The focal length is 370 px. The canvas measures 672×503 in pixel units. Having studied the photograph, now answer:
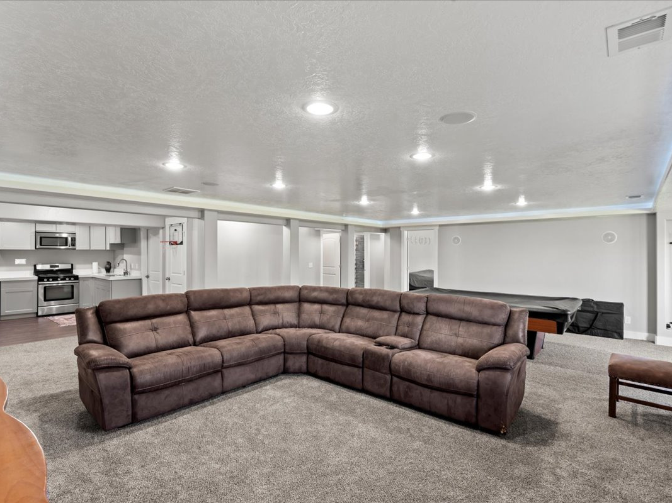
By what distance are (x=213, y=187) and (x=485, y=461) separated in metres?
4.33

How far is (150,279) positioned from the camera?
8066 mm

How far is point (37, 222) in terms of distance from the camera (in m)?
7.07

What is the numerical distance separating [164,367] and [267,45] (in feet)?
9.03

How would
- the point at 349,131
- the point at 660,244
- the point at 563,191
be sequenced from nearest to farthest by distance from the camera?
1. the point at 349,131
2. the point at 563,191
3. the point at 660,244

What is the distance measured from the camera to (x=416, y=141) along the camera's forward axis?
2.94 metres

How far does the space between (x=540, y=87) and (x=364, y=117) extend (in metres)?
1.02

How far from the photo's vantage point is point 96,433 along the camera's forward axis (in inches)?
116

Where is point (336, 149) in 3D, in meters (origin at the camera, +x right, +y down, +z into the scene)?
(0.01, -0.88, 3.20)

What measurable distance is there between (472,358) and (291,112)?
2.70 m

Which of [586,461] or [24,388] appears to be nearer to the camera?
[586,461]

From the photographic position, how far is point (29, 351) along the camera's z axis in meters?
5.26

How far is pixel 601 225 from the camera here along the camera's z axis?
6.69 meters

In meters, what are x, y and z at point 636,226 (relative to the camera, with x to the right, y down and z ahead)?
(5.24, -0.44, 6.37)

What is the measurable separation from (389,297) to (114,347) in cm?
285

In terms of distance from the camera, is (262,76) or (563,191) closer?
(262,76)

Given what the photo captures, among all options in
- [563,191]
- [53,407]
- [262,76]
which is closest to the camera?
[262,76]

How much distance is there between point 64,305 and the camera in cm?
820

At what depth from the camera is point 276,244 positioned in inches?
346

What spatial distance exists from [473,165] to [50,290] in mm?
8655

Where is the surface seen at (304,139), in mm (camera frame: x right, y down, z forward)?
(-245, -880, 2953)

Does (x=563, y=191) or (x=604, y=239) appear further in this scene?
(x=604, y=239)

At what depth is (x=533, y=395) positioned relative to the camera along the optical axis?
3.69 m
